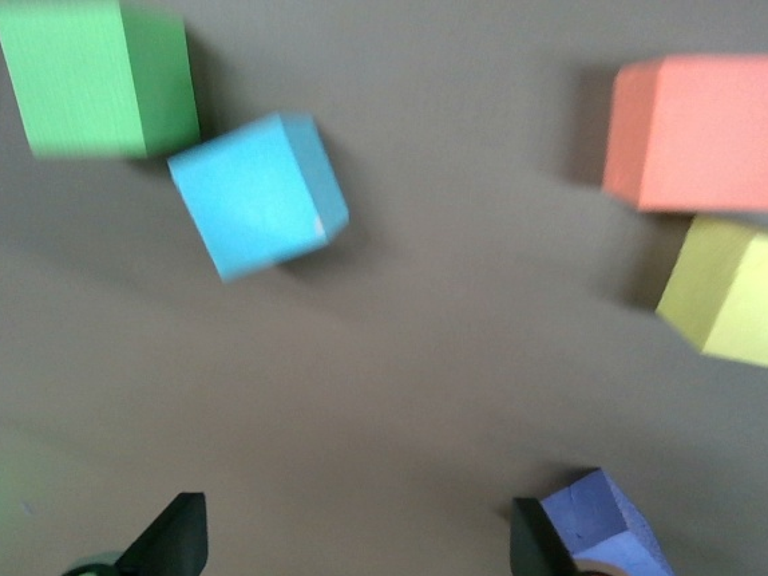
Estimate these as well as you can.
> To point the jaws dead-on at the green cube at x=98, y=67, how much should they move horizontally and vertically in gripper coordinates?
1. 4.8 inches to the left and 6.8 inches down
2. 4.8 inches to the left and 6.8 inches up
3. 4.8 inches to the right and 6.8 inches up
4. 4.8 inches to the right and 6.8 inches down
2
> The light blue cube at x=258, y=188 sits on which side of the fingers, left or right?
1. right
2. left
2
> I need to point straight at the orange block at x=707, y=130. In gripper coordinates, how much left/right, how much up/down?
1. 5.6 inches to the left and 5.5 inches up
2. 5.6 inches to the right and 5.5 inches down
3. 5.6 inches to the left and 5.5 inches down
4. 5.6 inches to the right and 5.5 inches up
4
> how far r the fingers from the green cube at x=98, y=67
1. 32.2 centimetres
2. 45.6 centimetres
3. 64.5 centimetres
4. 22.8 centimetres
4
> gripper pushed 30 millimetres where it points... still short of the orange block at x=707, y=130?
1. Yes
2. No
1
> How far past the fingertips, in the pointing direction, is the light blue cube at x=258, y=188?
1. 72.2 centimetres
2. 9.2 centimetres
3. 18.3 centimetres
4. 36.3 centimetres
2
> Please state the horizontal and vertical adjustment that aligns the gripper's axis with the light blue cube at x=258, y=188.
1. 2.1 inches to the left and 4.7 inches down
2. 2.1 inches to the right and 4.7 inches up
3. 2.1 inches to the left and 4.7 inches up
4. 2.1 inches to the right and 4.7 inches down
3
